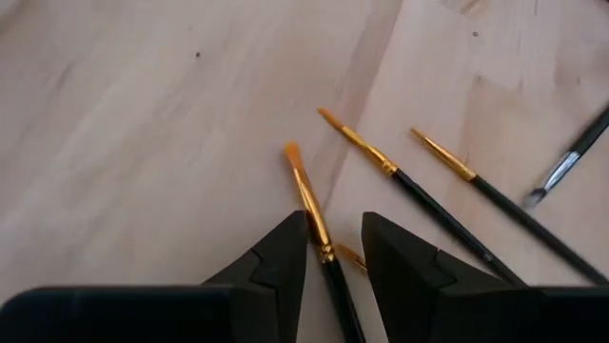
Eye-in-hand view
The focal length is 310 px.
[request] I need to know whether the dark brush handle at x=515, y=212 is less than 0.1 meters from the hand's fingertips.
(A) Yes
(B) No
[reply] (A) Yes
